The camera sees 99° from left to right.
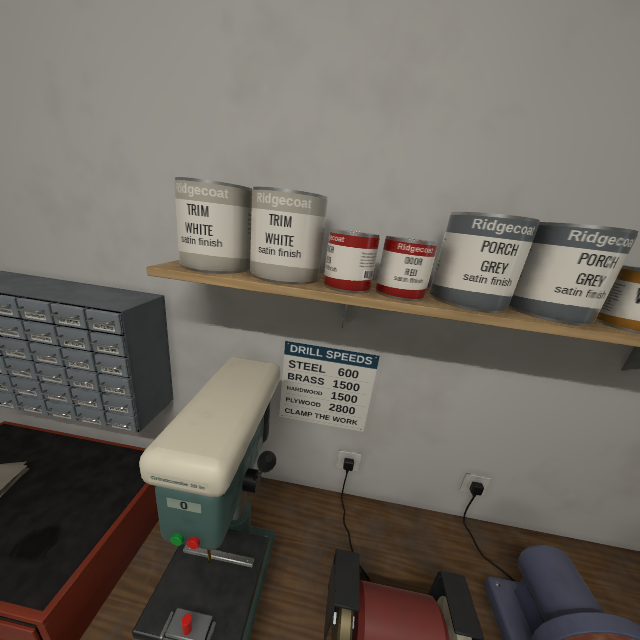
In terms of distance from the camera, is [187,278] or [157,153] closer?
[187,278]

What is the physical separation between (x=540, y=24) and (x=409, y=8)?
0.880 feet

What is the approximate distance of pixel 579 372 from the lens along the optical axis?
0.79 m

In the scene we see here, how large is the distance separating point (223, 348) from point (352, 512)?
75.5 cm

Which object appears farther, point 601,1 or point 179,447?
point 601,1

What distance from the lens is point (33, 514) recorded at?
0.79 m

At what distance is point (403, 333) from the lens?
81.1 cm

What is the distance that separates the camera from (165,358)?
91.6 centimetres

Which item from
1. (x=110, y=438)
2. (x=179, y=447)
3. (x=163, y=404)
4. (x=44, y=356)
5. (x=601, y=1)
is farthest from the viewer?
(x=110, y=438)

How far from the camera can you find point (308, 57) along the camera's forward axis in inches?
24.31

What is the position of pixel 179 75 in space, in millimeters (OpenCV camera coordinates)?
(-341, -594, 659)

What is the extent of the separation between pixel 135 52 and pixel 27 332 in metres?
0.77

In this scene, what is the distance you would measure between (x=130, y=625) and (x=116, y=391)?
57.0 cm

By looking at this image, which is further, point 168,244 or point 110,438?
point 110,438

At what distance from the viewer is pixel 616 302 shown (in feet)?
1.88

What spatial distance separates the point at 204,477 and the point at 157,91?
2.893 feet

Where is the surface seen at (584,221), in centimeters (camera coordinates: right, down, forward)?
(64.4, -24.0, 66.1)

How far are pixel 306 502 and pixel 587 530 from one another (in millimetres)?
1018

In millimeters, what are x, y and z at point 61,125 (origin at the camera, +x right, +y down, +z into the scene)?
(-695, -523, 729)

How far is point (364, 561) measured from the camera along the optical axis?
33.44 inches

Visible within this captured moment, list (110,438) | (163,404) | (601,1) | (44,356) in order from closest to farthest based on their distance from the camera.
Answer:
(601,1) → (44,356) → (163,404) → (110,438)

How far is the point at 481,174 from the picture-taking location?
65.3 centimetres

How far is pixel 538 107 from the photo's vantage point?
59.9cm
